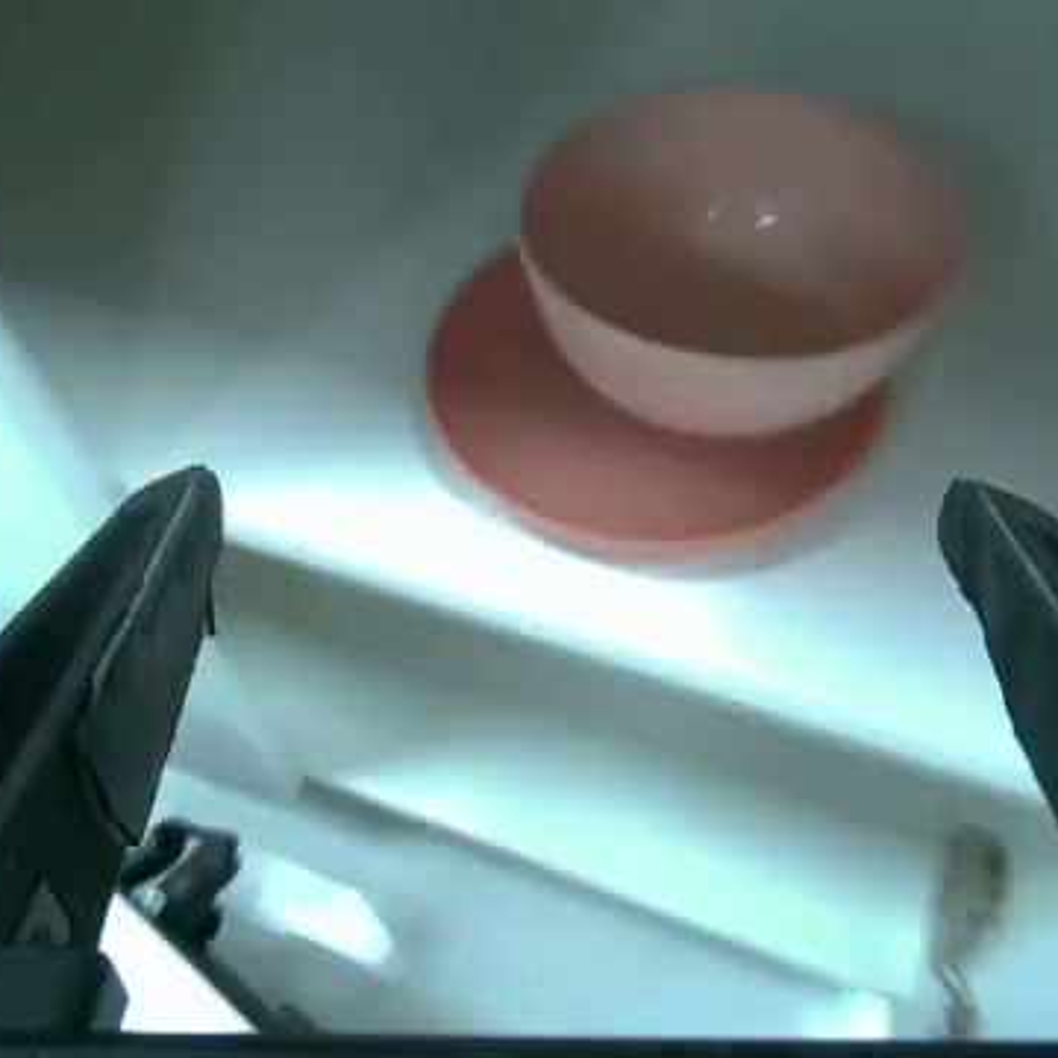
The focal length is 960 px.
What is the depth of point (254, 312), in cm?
41.6
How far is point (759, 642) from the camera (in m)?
0.30
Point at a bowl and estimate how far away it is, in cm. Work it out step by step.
Location: (739, 221)
Endpoints: (524, 261), (956, 261)
Apparent span = 956 - 524 = 432 px
True span: about 14.2 cm
Distance = focal length * true span / apparent span = 960 * 14.2 / 432 = 31.6 cm
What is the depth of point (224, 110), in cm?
51.1
